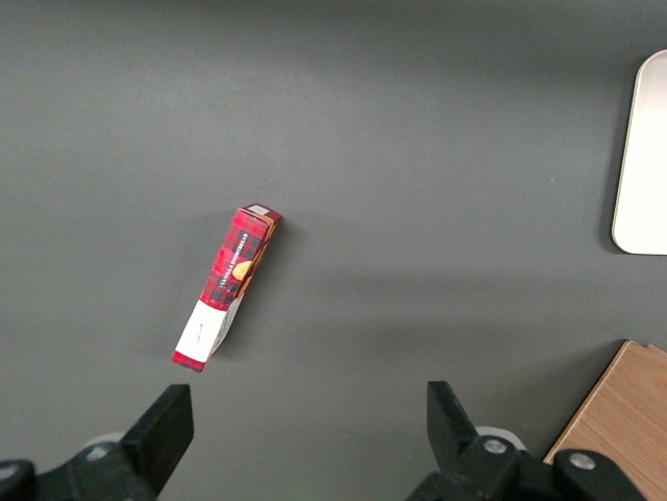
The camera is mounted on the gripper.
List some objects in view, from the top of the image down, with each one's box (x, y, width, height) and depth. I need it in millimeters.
1. white tray: [613, 50, 54, 205]; 555 mm
2. red plaid box: [172, 204, 109, 168]; 470 mm
3. brown wooden board: [545, 341, 122, 160]; 542 mm

